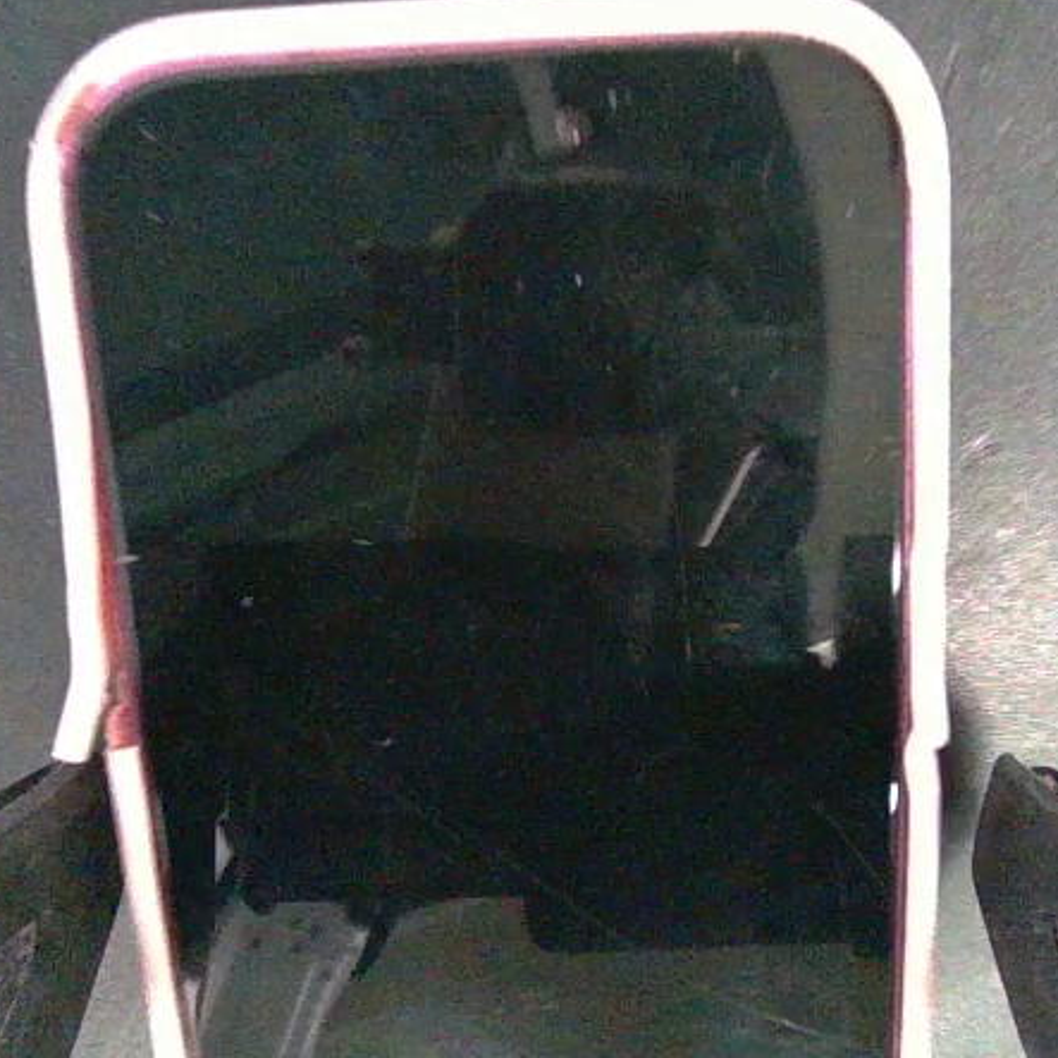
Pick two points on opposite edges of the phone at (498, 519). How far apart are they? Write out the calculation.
True size ≈ 8.4 cm
Edge pixels: (63, 519), (946, 519)
Size in pixels = 946 - 63 = 883 px
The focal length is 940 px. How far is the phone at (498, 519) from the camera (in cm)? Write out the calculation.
Distance = focal length × true size / size in pixels = 940 × 8.4 / 883 = 8.9 cm
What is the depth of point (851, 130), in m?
0.083
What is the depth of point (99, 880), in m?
0.090
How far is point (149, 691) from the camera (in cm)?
9.0
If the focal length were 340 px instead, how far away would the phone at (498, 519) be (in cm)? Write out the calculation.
Distance = focal length × true size / size in pixels = 340 × 8.4 / 883 = 3.2 cm
